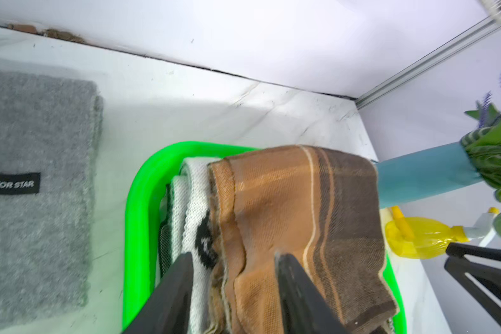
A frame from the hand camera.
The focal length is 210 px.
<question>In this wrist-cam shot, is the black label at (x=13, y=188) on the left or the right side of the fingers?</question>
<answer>Left</answer>
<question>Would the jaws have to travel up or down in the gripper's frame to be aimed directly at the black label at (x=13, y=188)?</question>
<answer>Down</answer>
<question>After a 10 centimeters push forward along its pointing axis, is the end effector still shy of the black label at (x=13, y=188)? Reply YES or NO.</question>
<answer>NO</answer>
